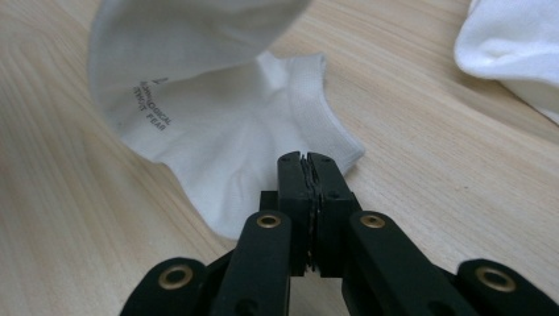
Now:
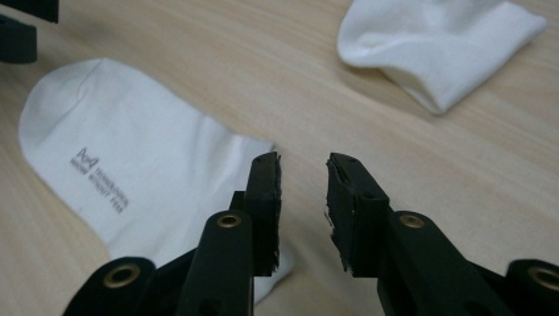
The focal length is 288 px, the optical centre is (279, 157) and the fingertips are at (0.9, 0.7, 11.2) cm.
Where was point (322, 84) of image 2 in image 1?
[429, 97]
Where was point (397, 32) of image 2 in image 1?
[531, 40]
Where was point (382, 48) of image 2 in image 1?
[512, 58]
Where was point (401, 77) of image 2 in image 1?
[537, 93]
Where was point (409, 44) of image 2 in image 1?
[548, 55]
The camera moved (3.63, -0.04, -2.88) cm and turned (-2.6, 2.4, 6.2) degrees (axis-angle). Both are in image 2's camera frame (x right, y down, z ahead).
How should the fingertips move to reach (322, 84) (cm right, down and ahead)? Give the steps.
Match in image 1: (429, 97)
Lens distortion: small
With the camera's turn undone = (429, 97) rotated by (2.6, -2.4, -6.2) degrees = (408, 69)
Shift in x = 408 - 322 = 86 px
Pixels from centre = 408 - 279 = 129 px
Depth = (focal length * move right - pixels from centre * move ahead) / shift = (288 * 3.63 - 129 * (-2.88)) / 86 = (1045.44 - (-371.52)) / 86 = 1416.96 / 86 = 16.5 cm
Right of the camera = (x - centre x) * depth / focal length = (322 - 279) * 16.5 / 288 = 2.5 cm
Down from the camera = (y - centre y) * depth / focal length = (84 - 157) * 16.5 / 288 = -4.2 cm
From the fingertips = (right, down, depth) - fingertips = (2.5, -4.2, 16.5) - (0.9, 0.7, 11.2) = (1.6, -4.9, 5.3) cm
Between the fingers? no
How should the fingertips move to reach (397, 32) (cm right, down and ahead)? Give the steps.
Match in image 1: (531, 40)
Lens distortion: small
With the camera's turn undone = (531, 40) rotated by (2.6, -2.4, -6.2) degrees = (501, 3)
Shift in x = 501 - 397 = 104 px
Pixels from centre = 501 - 279 = 222 px
Depth = (focal length * move right - pixels from centre * move ahead) / shift = (288 * 3.63 - 222 * (-2.88)) / 104 = (1045.44 - (-639.36)) / 104 = 1684.8 / 104 = 16.2 cm
Right of the camera = (x - centre x) * depth / focal length = (397 - 279) * 16.2 / 288 = 6.6 cm
Down from the camera = (y - centre y) * depth / focal length = (32 - 157) * 16.2 / 288 = -7.0 cm
From the fingertips = (right, down, depth) - fingertips = (6.6, -7.0, 16.2) - (0.9, 0.7, 11.2) = (5.7, -7.7, 5.0) cm
Between the fingers? no
